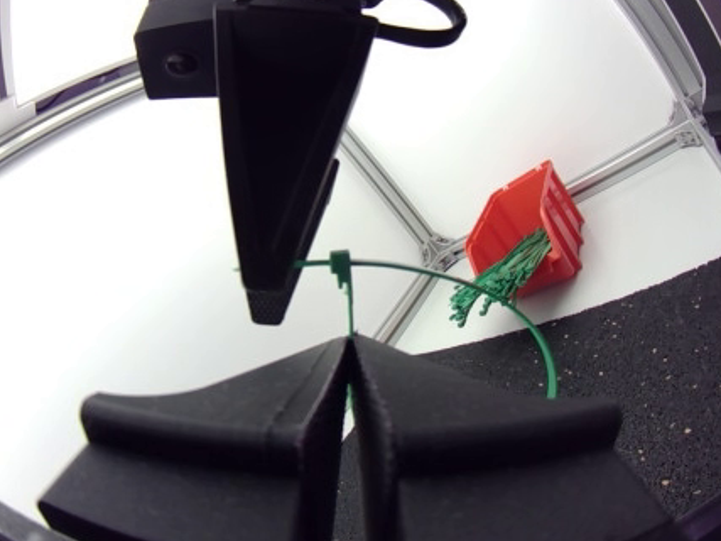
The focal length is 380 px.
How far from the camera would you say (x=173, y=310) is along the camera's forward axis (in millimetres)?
597

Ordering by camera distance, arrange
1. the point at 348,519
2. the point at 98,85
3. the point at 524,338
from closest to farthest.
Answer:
the point at 348,519 < the point at 524,338 < the point at 98,85

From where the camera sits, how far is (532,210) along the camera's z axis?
654mm

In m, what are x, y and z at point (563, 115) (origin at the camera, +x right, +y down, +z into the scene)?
(0.398, -0.291, 0.626)

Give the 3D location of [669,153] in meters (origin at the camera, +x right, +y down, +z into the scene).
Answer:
(0.565, -0.197, 0.503)

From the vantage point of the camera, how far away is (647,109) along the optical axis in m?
0.52

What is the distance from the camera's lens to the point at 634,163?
1.860ft

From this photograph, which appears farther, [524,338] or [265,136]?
[524,338]

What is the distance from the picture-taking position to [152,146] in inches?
25.61

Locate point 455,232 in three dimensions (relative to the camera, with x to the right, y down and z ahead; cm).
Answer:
(24.0, -9.4, 94.7)

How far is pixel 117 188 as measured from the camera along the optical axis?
0.59m

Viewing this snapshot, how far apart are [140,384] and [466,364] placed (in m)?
0.50

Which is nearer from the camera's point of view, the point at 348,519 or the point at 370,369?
the point at 370,369

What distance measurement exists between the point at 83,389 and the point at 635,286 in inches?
30.96

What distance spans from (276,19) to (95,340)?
598 mm

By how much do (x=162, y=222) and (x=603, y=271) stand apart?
0.72 metres

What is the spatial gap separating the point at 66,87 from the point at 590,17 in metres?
0.96

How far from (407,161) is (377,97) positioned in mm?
172

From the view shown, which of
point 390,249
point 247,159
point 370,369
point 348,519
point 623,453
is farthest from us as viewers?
point 390,249

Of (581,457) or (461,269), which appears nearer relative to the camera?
(581,457)

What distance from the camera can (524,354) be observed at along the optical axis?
0.44 m

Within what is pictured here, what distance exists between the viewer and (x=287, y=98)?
0.11 metres

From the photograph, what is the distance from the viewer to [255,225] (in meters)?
0.10
